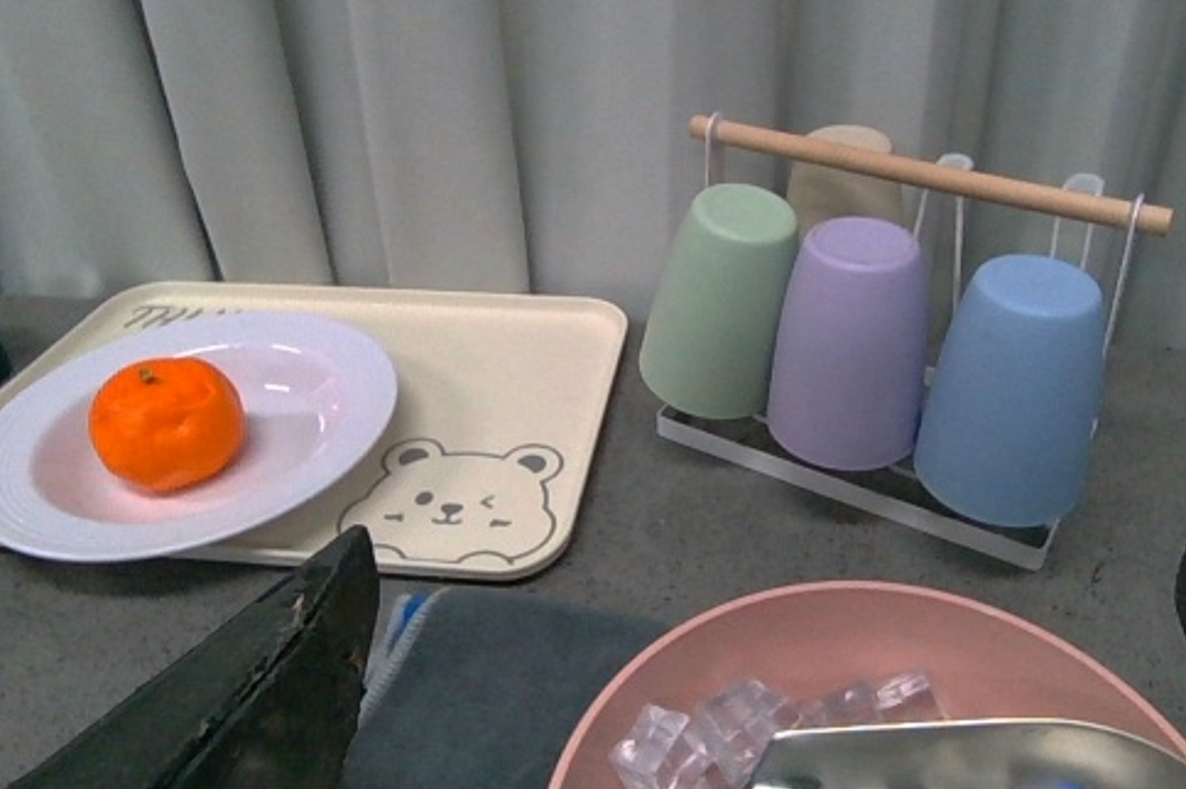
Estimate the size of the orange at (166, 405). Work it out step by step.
Physical size: about 7.1 cm
Edges: (166, 358), (166, 491)
Size in the image = 491 - 358 = 133 px
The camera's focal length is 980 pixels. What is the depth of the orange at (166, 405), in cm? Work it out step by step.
Depth = focal length * physical size / size in the image = 980 * 7.1 / 133 = 52.3 cm
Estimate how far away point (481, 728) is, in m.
0.395
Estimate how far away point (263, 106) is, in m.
0.630
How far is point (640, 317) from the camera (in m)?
0.707
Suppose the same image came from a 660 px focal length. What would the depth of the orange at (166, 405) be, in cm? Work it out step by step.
Depth = focal length * physical size / size in the image = 660 * 7.1 / 133 = 35.2 cm
